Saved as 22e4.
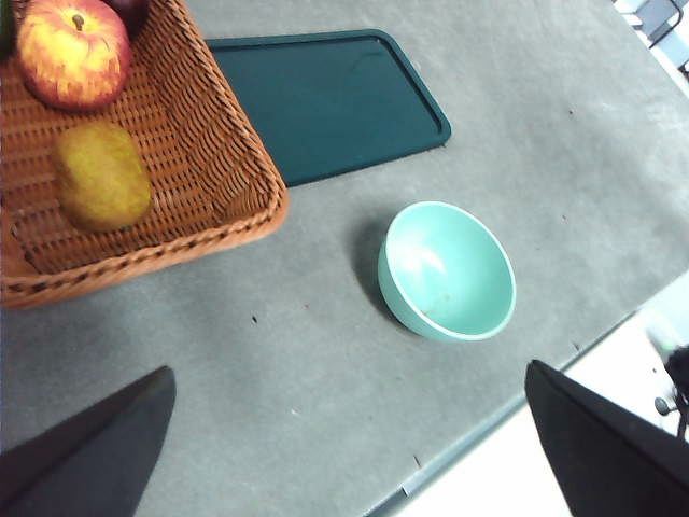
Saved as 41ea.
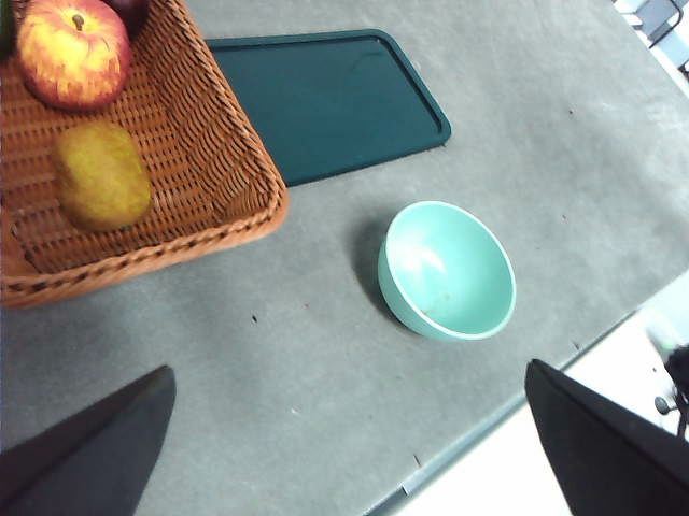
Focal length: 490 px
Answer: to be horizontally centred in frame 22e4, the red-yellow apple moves right.
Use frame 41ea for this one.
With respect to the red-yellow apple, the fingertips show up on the right side of the frame.
